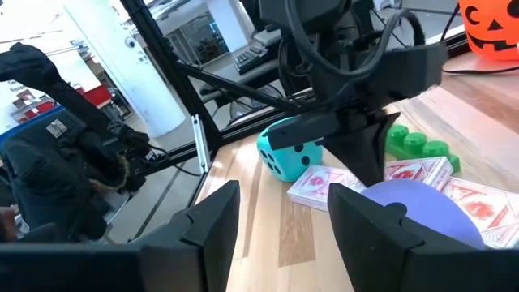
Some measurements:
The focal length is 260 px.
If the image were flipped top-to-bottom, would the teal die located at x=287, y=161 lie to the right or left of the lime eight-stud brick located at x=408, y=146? left
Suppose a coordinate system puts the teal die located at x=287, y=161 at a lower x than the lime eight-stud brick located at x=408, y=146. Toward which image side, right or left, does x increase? right
